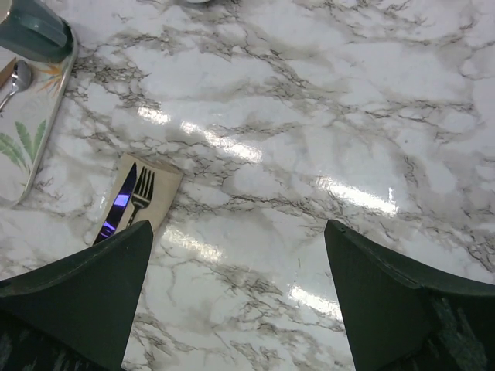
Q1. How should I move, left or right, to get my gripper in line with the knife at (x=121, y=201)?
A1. left

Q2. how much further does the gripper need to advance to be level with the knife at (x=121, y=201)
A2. 18.0 centimeters

